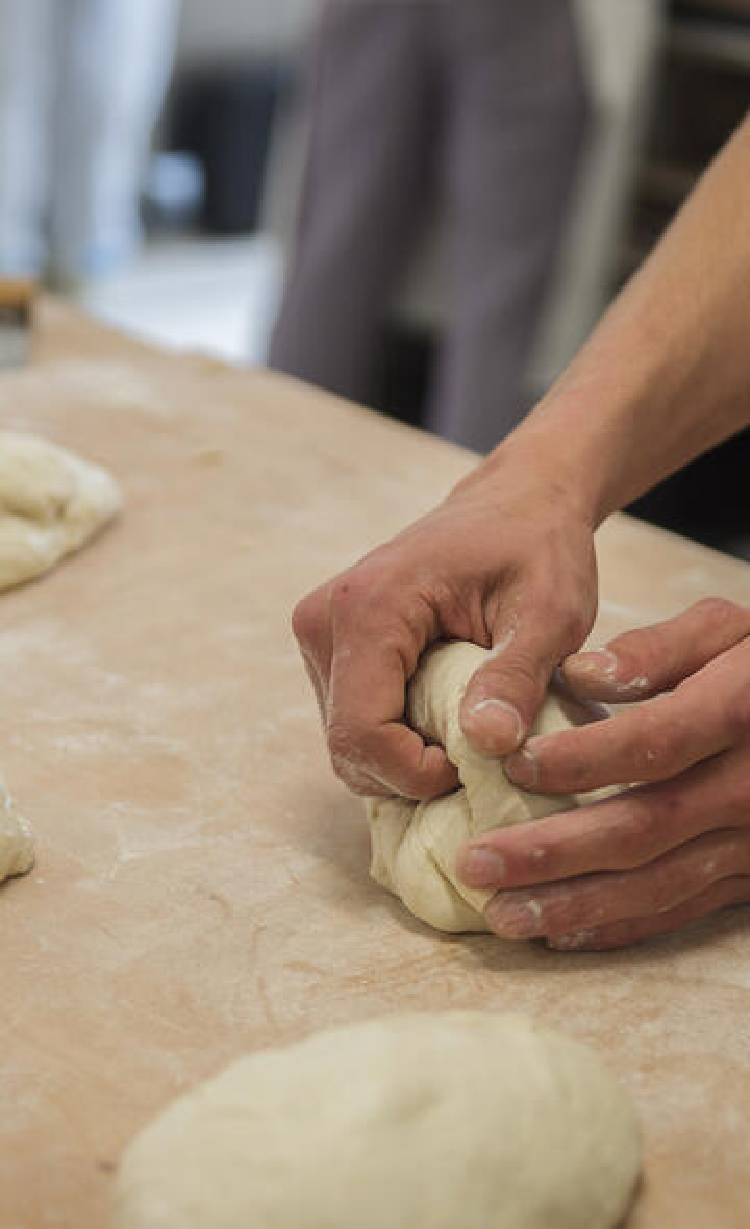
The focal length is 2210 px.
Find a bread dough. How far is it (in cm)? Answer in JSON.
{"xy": [465, 809], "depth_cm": 75.9}
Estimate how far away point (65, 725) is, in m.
0.86
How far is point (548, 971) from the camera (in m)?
0.75
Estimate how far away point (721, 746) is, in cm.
73.3
